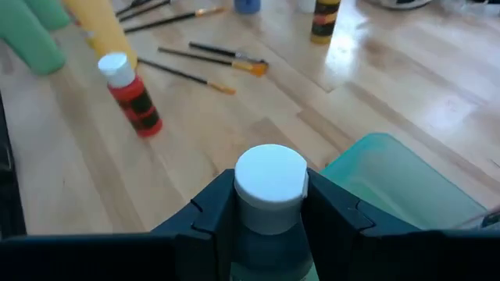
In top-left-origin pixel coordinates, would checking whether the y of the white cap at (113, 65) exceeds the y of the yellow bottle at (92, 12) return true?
yes
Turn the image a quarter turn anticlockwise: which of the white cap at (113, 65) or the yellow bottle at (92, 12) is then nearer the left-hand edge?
the yellow bottle
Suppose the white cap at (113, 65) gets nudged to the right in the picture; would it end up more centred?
yes
